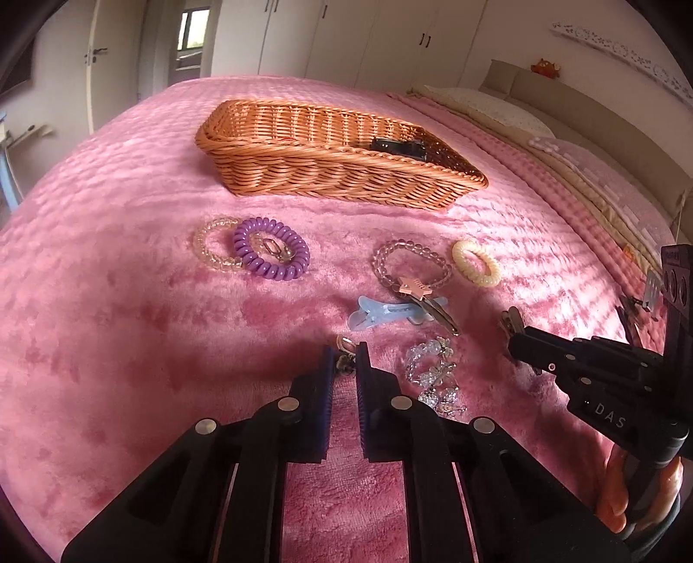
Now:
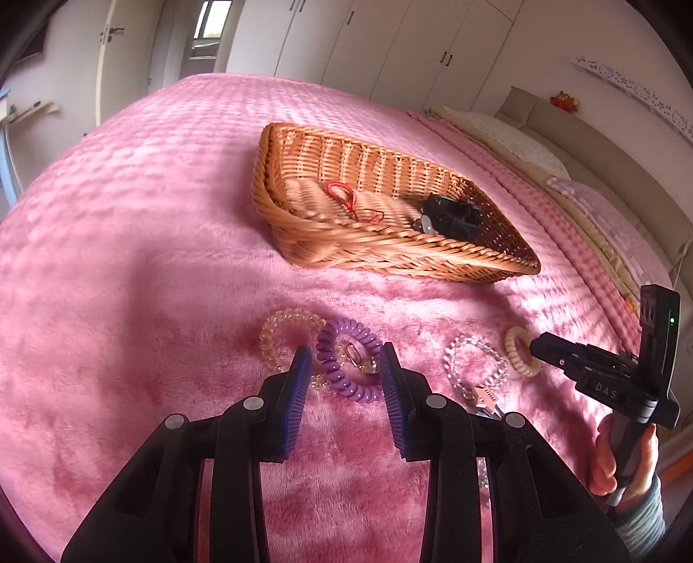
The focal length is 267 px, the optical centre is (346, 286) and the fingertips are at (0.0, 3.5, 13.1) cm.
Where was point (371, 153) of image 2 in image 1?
[318, 113]
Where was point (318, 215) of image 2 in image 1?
[239, 138]
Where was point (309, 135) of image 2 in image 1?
[261, 106]
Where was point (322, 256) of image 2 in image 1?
[255, 180]
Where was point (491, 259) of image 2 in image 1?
[416, 167]
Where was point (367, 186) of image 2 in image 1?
[317, 141]
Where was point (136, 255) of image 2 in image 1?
[118, 204]
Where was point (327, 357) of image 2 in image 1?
[241, 244]
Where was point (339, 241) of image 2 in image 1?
[258, 157]
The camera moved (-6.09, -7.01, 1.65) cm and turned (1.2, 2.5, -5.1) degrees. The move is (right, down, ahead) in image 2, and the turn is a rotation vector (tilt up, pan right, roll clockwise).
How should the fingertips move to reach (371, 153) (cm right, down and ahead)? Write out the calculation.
Match in image 1: (318, 113)
Lens distortion: too large to triangulate
Depth: about 28.8 cm
Right of the camera: about 3.0 cm
Down from the camera: about -15.9 cm
Offset = (right, down, depth) - fingertips = (3.0, -15.9, 28.8) - (0.0, 3.5, 13.1) = (3.0, -19.4, 15.7) cm
Between the fingers? no
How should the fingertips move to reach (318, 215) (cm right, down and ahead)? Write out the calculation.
Match in image 1: (239, 138)
Lens distortion: too large to triangulate
Depth: about 14.0 cm
Right of the camera = (x - centre x) * depth / focal length = (318 - 346) * 14.0 / 267 = -1.5 cm
Down from the camera = (y - centre y) * depth / focal length = (215 - 286) * 14.0 / 267 = -3.7 cm
Offset = (right, down, depth) - fingertips = (-1.5, -3.7, 14.0) - (0.0, 3.5, 13.1) = (-1.5, -7.2, 0.9) cm
Between the fingers? no
